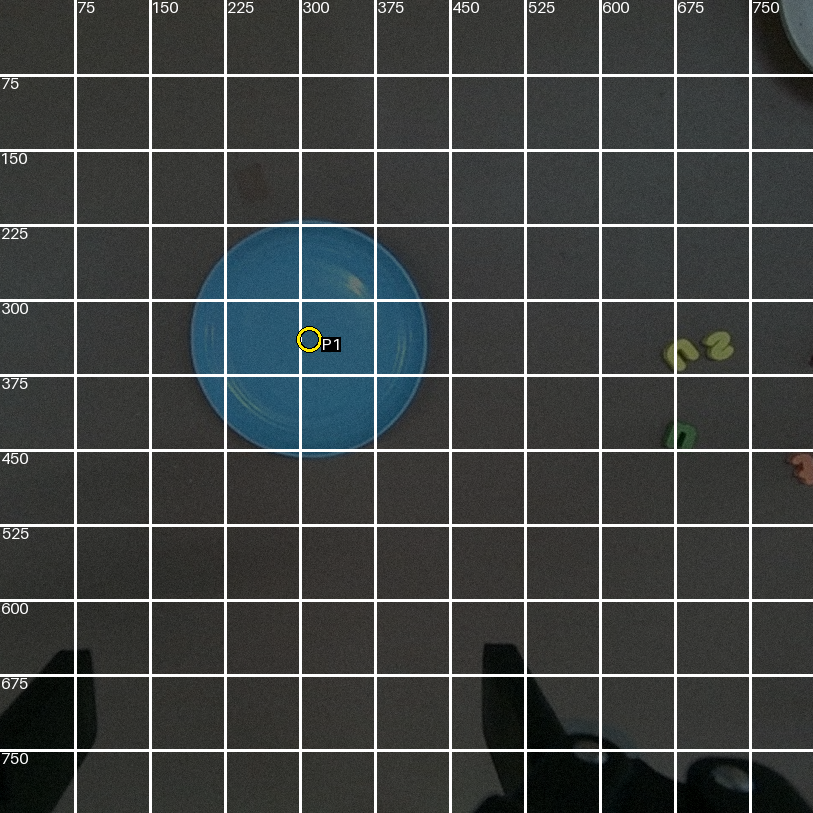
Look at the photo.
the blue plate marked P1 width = 8 in.
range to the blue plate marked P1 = 22 in.
